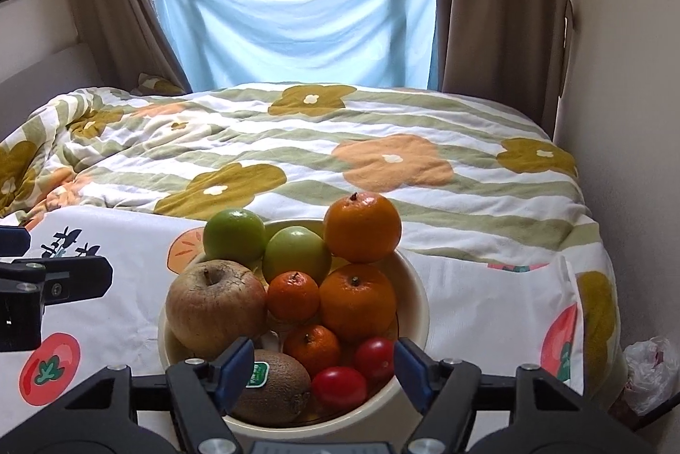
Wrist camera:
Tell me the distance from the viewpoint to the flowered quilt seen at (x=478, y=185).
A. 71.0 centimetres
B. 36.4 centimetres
A.
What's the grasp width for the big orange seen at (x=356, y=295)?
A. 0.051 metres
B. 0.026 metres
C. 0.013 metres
A.
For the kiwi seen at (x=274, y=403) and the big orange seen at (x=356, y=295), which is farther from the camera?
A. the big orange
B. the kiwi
A.
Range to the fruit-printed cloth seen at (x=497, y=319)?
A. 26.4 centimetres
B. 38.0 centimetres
A.
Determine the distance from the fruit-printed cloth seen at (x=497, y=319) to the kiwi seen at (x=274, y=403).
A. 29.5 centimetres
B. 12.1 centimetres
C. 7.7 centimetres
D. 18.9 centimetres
D.
